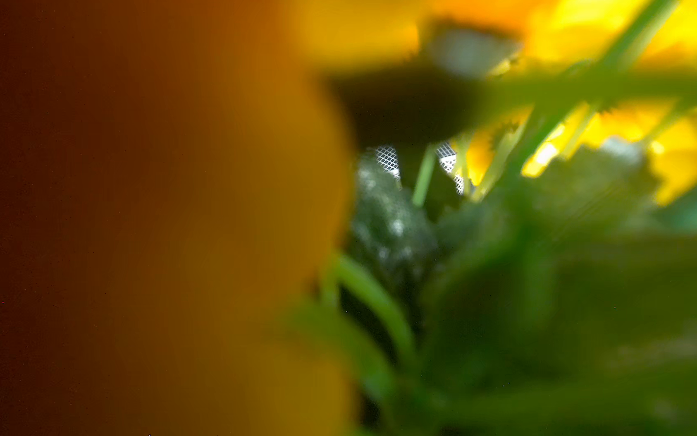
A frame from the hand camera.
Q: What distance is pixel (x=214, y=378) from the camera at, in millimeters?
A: Around 54 millimeters.
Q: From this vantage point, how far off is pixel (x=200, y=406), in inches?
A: Around 2.5 inches.
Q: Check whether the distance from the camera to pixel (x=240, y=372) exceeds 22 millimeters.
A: Yes.
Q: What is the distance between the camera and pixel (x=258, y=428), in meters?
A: Around 0.050 meters.
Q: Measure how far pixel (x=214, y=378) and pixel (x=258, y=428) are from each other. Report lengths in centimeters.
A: Around 1.2 centimeters.
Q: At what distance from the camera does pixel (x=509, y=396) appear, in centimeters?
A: Around 4.7 centimeters.
